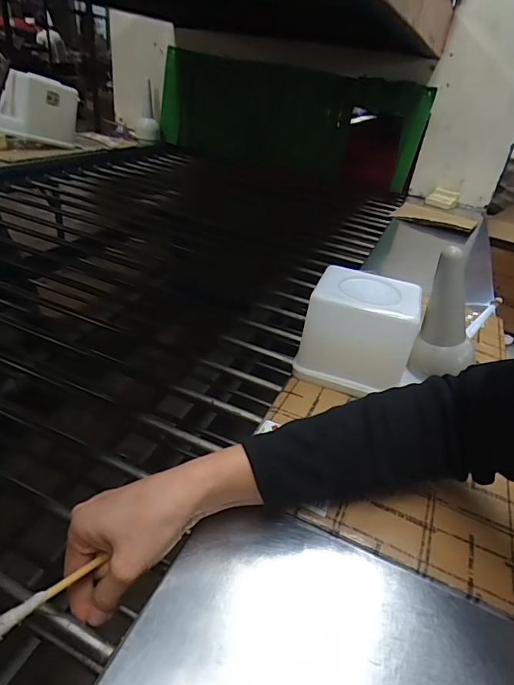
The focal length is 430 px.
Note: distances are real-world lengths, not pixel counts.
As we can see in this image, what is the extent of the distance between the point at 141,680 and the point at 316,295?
330 mm

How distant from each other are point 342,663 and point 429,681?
5.2cm

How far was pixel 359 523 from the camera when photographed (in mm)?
334

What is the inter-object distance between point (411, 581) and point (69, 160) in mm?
1389

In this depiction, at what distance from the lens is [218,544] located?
313mm

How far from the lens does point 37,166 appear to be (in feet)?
3.944

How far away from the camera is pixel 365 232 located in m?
1.173

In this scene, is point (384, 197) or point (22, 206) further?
point (384, 197)

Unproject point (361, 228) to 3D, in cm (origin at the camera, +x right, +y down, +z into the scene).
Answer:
(28.8, -31.4, 119.7)

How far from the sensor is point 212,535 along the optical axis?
318mm

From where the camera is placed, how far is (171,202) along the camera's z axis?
1163 mm

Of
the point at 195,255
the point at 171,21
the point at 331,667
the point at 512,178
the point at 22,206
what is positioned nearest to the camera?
the point at 331,667

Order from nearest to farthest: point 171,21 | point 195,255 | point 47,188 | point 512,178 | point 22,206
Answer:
point 195,255, point 22,206, point 47,188, point 171,21, point 512,178

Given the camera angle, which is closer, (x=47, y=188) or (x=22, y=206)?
(x=22, y=206)

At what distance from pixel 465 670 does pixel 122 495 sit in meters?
0.238

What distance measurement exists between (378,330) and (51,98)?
1.277 metres

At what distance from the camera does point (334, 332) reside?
0.452m

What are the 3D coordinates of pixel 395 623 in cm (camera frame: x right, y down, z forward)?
(8.9, 18.1, 27.8)

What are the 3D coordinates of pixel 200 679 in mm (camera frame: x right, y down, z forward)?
(-32, 191, 246)

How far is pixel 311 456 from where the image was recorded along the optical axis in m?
0.305

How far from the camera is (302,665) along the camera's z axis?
0.255 metres

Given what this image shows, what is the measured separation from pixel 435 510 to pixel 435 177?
51.72 inches

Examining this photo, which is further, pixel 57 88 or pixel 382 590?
pixel 57 88
